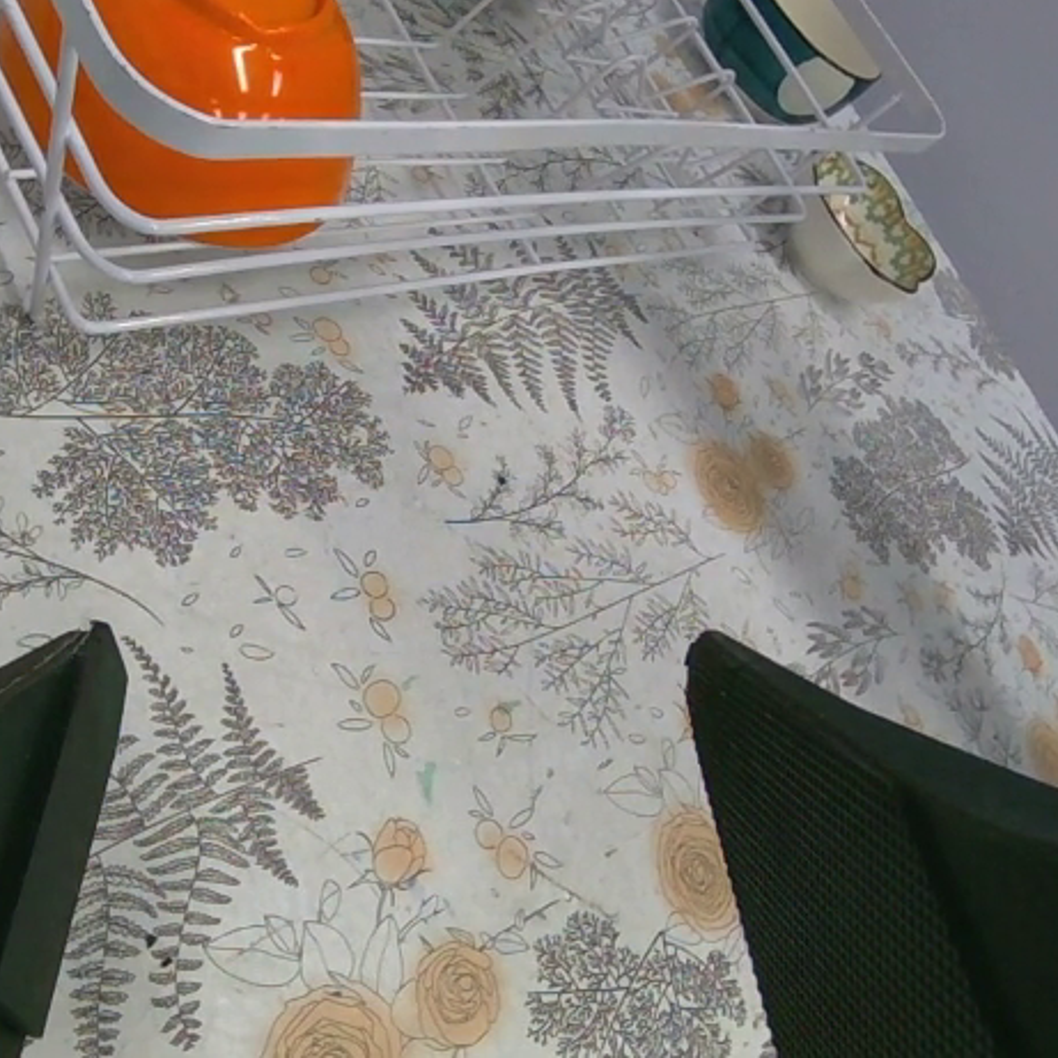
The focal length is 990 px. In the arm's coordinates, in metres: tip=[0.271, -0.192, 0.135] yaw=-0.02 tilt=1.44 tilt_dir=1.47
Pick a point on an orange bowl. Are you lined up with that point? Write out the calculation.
Orange bowl: pixel (226, 26)
Spot straight below the gripper: (140, 823)
Gap right in the image ≈ -0.031 m (as if seen from straight overhead; perspective puts the point's pixel right of the landing spot)
Gap up in the image ≈ 0.191 m
Image right, in the arm's axes = (cos(yaw), sin(yaw)) = (cos(-0.02), sin(-0.02)) = (1.000, -0.020)
Image up, in the arm's axes = (-sin(yaw), cos(yaw)) = (0.020, 1.000)
Move = gap right * image right + gap up * image up = -0.031 * (1.000, -0.020) + 0.191 * (0.020, 1.000) = (-0.027, 0.192) m
Goal = tip + move = (0.271, -0.192) + (-0.027, 0.192) = (0.244, 0.000) m
Length of the move = sqrt((-0.027)^2 + 0.192^2) = 0.194 m
Lined up (within 0.02 m)? 0.194 >= 0.02, so no
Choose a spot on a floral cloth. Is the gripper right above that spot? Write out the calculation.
Floral cloth: pixel (409, 508)
Spot straight below the gripper: (140, 823)
Gap right in the image ≈ 0.075 m
Gap up in the image ≈ 0.115 m
Image right, in the arm's axes = (cos(yaw), sin(yaw)) = (cos(-0.02), sin(-0.02)) = (1.000, -0.020)
Image up, in the arm's axes = (-sin(yaw), cos(yaw)) = (0.020, 1.000)
Move = gap right * image right + gap up * image up = 0.075 * (1.000, -0.020) + 0.115 * (0.020, 1.000) = (0.077, 0.114) m
Goal = tip + move = (0.271, -0.192) + (0.077, 0.114) = (0.348, -0.078) m
Length of the move = sqrt(0.077^2 + 0.114^2) = 0.138 m
Lined up (within 0.02 m)? 0.138 >= 0.02, so no
